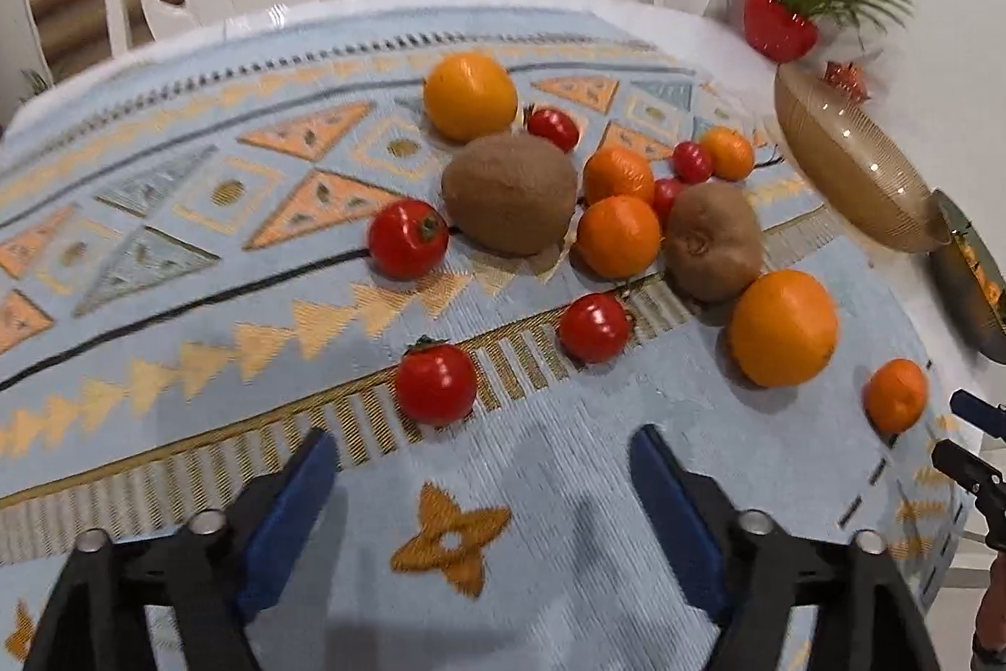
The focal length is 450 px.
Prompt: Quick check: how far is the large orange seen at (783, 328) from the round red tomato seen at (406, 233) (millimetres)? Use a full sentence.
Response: distance from the large orange seen at (783, 328) to the round red tomato seen at (406, 233) is roughly 164 mm

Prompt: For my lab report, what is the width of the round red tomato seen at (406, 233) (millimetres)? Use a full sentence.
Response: From the image, the width of the round red tomato seen at (406, 233) is estimated at 33 mm.

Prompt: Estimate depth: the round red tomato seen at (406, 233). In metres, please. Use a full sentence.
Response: The range from the camera to the round red tomato seen at (406, 233) is 0.172 m.

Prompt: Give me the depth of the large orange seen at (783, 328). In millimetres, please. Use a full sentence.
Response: The distance from the camera to the large orange seen at (783, 328) is 160 mm.

